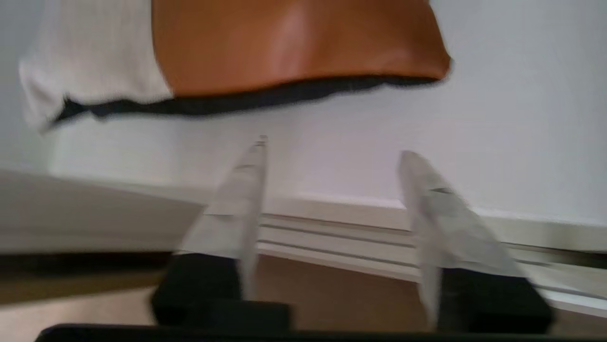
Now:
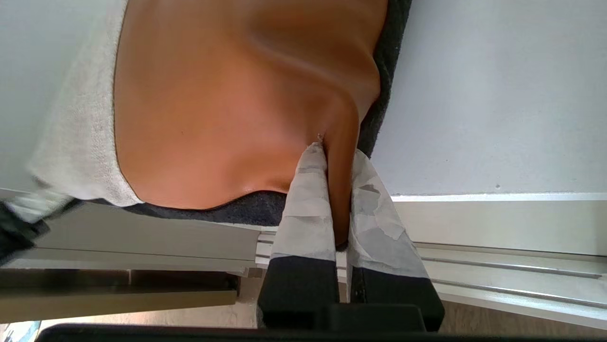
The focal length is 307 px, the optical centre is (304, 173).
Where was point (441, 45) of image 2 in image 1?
[576, 67]
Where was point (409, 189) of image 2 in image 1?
[539, 207]
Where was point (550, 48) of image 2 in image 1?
out of view
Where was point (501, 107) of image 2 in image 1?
out of view
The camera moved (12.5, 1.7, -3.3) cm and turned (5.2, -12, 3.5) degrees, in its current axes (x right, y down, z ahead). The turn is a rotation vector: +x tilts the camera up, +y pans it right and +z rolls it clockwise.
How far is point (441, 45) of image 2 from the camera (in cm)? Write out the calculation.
Same point in image 1: (576, 67)
Lens distortion: small
With the camera's turn undone = (576, 67) rotated by (-5.2, 12, -3.5) degrees = (697, 53)
Shift in x = 697 − 441 = 256 px
Pixels from centre = 697 − 304 = 393 px
Depth = (focal length × move right − pixels from centre × move ahead) / shift = (307 × 12.5 − 393 × (-3.3)) / 256 = (3837.5 − (-1296.9)) / 256 = 5134.4 / 256 = 20.1 cm
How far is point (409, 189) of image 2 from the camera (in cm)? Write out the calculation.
Same point in image 1: (539, 207)
Lens distortion: small
With the camera's turn undone = (539, 207) rotated by (-5.2, 12, -3.5) degrees = (671, 226)
Shift in x = 671 − 409 = 262 px
Pixels from centre = 671 − 304 = 367 px
Depth = (focal length × move right − pixels from centre × move ahead) / shift = (307 × 12.5 − 367 × (-3.3)) / 262 = (3837.5 − (-1211.1)) / 262 = 5048.6 / 262 = 19.3 cm
